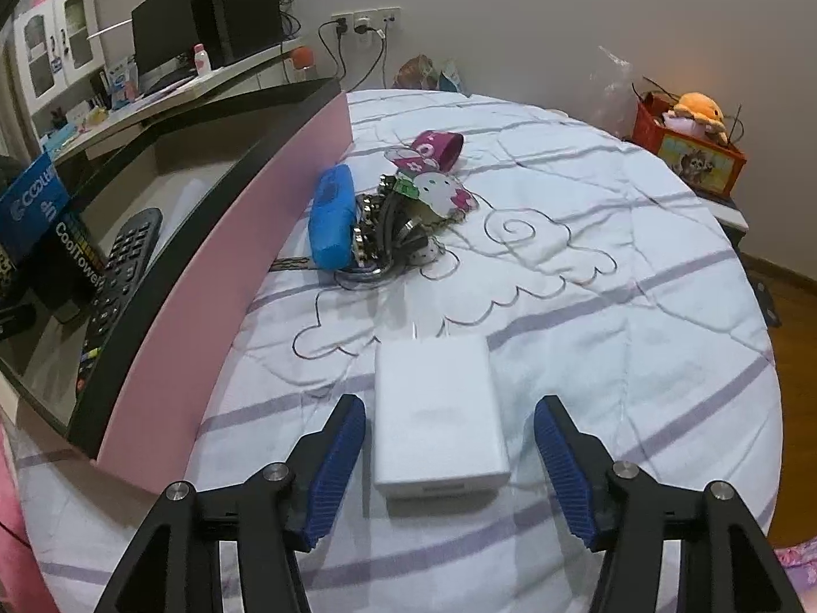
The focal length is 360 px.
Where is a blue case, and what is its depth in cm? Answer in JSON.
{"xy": [334, 219], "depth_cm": 16.8}
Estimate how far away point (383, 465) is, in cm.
9.1
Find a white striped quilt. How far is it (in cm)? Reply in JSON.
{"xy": [599, 288], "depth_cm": 15.5}
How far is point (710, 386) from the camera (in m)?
0.120
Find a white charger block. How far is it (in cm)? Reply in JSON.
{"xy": [437, 415], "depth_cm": 10.1}
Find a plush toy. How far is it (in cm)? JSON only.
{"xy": [699, 108], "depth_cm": 67.6}
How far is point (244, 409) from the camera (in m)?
0.123
